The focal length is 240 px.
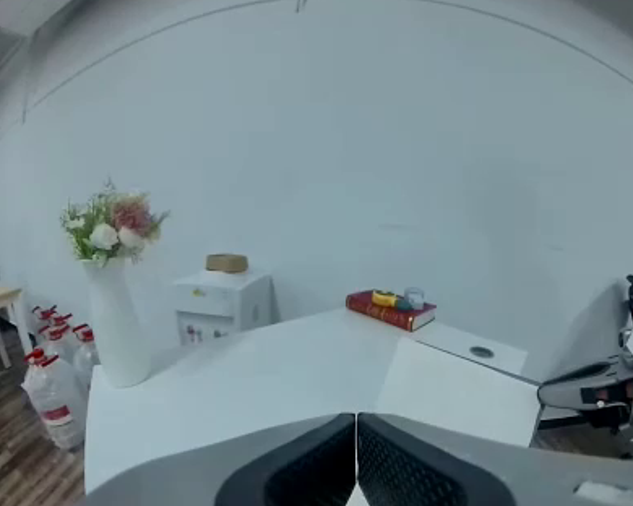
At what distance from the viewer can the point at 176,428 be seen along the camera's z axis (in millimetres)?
302

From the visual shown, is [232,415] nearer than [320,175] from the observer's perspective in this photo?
Yes

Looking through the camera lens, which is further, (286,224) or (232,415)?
(286,224)

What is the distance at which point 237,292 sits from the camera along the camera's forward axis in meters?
0.817

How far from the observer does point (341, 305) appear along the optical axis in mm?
1055

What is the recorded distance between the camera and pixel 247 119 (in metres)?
1.063

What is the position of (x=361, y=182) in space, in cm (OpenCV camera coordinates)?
(17.6, -29.2, 98.6)

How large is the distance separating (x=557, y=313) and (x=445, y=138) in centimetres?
100.2

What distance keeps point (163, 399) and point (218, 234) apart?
871mm

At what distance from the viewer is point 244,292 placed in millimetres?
858

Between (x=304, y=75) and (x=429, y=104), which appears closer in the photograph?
(x=429, y=104)

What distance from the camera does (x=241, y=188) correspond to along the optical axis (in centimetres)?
110.0

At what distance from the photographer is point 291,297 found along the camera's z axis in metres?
1.102

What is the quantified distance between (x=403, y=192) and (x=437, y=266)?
345 mm

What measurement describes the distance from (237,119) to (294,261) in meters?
0.701

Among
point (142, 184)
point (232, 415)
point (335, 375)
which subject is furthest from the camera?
point (142, 184)

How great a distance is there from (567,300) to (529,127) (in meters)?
0.856

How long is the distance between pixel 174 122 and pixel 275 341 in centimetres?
120.8

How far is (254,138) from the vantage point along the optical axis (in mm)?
1065

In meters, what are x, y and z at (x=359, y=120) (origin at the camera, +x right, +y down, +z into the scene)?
(0.161, -0.552, 0.962)

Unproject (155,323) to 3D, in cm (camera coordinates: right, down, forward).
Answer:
(-95.9, 38.1, 131.0)

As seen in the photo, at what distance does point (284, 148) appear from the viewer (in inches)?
40.94

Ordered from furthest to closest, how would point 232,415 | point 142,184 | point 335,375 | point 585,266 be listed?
point 142,184 → point 585,266 → point 335,375 → point 232,415
